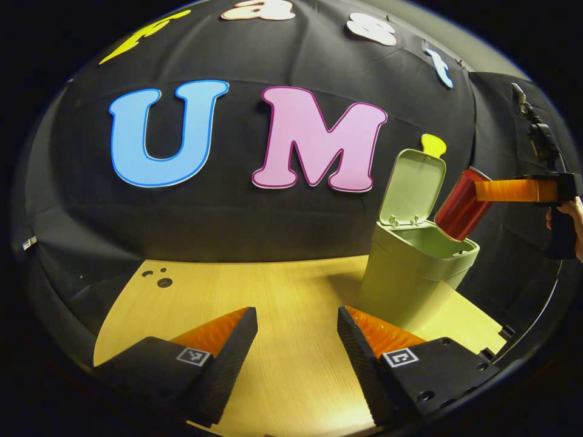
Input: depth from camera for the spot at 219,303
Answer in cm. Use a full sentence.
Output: Looking through the camera, the spot at 219,303 is about 42.6 centimetres away.
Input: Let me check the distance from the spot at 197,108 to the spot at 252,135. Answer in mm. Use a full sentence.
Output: Going straight from the spot at 197,108 to the spot at 252,135 covers 152 millimetres.
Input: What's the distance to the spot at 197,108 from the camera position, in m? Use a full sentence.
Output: Along the camera's viewing axis, the spot at 197,108 is 0.331 metres out.
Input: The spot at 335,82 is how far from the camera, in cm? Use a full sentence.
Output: The distance from the camera to the spot at 335,82 is 37.2 centimetres.
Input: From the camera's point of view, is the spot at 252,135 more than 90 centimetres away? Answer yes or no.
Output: no
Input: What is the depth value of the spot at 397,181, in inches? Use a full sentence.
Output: Relative to the camera, the spot at 397,181 sits at a depth of 14.0 inches.
